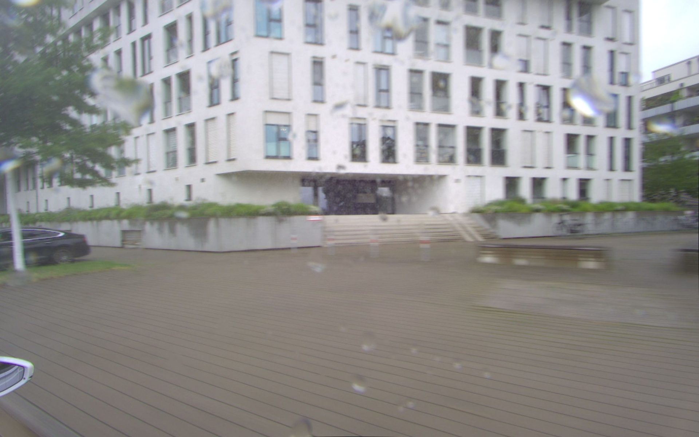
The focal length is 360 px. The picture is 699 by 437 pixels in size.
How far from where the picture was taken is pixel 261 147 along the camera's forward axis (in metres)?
17.9

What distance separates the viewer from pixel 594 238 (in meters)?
18.6

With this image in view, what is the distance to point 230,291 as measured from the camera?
7.42 metres

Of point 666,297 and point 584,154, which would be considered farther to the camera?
point 584,154

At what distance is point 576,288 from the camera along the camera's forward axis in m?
6.93

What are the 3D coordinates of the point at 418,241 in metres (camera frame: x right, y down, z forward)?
(3.29, 0.74, 17.17)

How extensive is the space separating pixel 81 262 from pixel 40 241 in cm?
130

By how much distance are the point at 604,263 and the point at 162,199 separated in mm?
22078

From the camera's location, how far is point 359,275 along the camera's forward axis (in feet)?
29.0

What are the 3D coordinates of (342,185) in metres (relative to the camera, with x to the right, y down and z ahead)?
(-0.54, -2.88, 27.13)

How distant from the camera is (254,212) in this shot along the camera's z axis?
49.0 feet

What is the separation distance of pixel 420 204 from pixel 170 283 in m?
17.2

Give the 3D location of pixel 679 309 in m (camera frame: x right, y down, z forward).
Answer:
(4.82, 1.18, 5.24)

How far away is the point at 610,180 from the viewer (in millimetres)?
25330

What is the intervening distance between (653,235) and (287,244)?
65.2 ft

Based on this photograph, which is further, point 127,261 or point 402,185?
point 402,185

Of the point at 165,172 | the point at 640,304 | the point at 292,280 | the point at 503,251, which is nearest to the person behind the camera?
the point at 640,304

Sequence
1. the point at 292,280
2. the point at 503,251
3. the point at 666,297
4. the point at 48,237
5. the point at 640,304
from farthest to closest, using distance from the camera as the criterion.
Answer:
the point at 48,237 → the point at 503,251 → the point at 292,280 → the point at 666,297 → the point at 640,304

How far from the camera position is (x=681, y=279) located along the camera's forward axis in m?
7.42

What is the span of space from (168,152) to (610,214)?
26561 mm

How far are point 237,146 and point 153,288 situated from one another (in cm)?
1155

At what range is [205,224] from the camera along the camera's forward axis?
14.9 m
